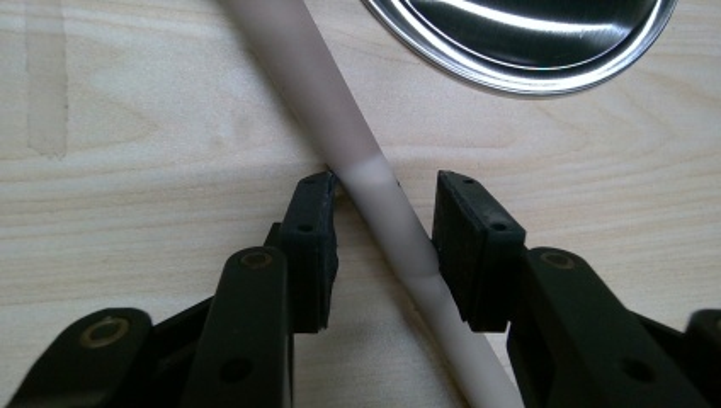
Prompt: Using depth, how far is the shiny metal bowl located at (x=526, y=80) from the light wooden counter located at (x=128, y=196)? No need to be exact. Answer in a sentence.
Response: That's roughly 13 centimeters.

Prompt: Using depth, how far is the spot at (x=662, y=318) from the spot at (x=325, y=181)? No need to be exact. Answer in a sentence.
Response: That's roughly 14 centimeters.

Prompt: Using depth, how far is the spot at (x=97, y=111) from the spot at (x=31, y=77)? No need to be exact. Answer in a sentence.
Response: That's roughly 2 centimeters.

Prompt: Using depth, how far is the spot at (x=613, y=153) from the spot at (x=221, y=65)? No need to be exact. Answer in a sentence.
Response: That's roughly 14 centimeters.

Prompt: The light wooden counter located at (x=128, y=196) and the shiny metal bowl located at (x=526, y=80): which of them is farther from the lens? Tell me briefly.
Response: The shiny metal bowl.

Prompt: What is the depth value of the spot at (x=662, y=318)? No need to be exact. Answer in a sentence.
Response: That's 14 centimeters.

